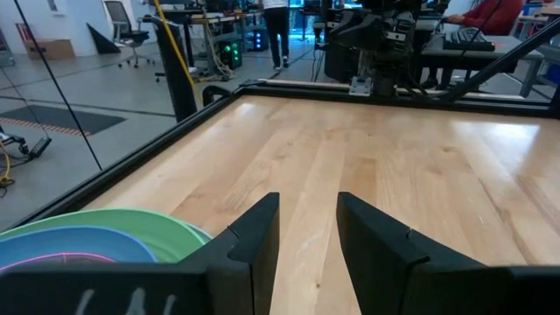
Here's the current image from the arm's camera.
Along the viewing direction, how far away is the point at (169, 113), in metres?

Roughly 3.152 m from the viewpoint.

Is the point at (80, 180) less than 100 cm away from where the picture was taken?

nope

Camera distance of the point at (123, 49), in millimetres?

Close to 5857 mm.

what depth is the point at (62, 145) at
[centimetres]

Depth: 248.0 cm.

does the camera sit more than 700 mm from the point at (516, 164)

nope

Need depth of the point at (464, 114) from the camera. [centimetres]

That's 62.5 cm.

